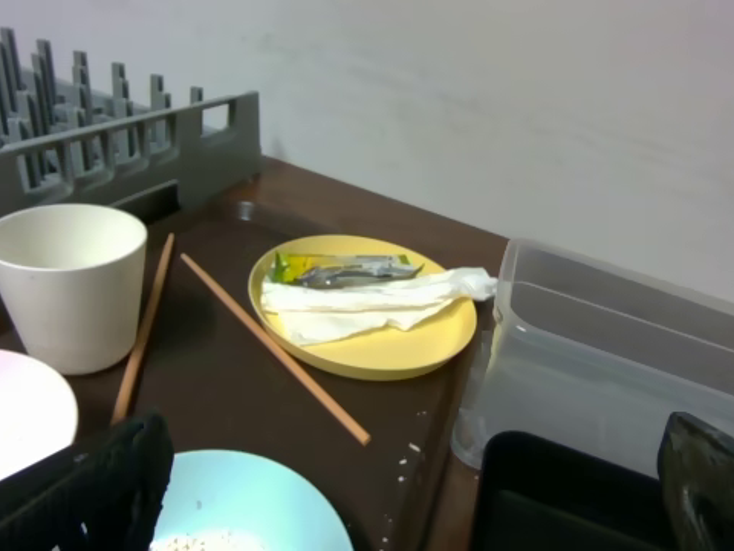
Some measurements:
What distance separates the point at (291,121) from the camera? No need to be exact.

Approximately 65 cm

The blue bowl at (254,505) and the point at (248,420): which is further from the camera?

The point at (248,420)

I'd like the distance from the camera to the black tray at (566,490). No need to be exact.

Approximately 28 cm

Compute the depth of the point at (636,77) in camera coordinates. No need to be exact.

Approximately 48 cm

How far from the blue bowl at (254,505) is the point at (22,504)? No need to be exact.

Approximately 20 cm

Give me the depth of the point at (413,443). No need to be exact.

Approximately 31 cm

